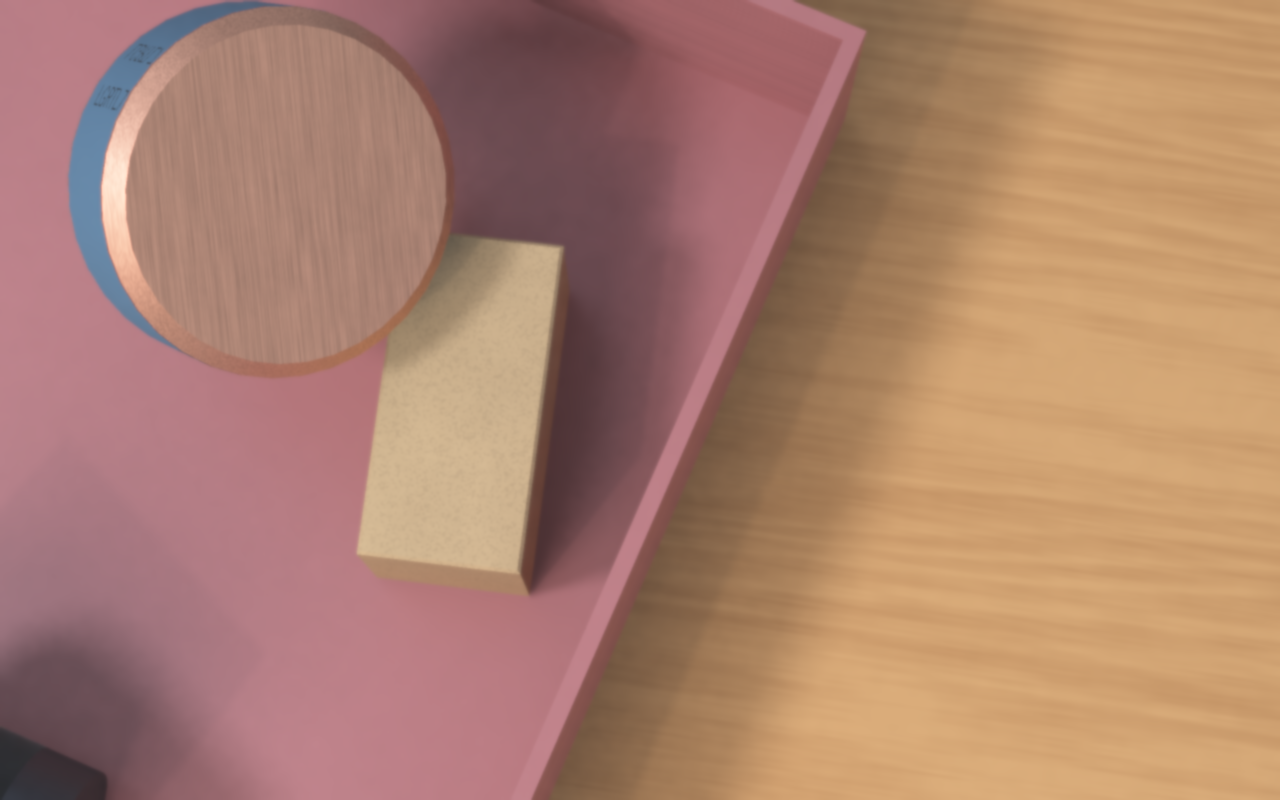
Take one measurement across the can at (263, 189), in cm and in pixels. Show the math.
Actual size ≈ 8.8 cm
Edges: (69, 162), (451, 216)
Apparent size = √((451 - 69)² + (216 - 162)²) = 386 px
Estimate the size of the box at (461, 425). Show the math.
Actual size ≈ 8.8 cm
Edges: (441, 584), (487, 237)
Apparent size = √((487 - 441)² + (584 - 237)²) = 350 px
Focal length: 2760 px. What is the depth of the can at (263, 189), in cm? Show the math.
Distance = focal length · actual size / apparent size = 2760 · 8.8 / 386 = 62.9 cm
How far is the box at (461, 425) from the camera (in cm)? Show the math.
Distance = focal length · actual size / apparent size = 2760 · 8.8 / 350 = 69.4 cm
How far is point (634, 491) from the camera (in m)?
0.711
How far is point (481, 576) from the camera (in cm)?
67.3
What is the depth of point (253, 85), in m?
0.617
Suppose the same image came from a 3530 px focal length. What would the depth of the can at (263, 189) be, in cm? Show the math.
Distance = focal length · actual size / apparent size = 3530 · 8.8 / 386 = 80.5 cm
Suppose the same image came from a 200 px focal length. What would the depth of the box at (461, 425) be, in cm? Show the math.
Distance = focal length · actual size / apparent size = 200 · 8.8 / 350 = 5.0 cm
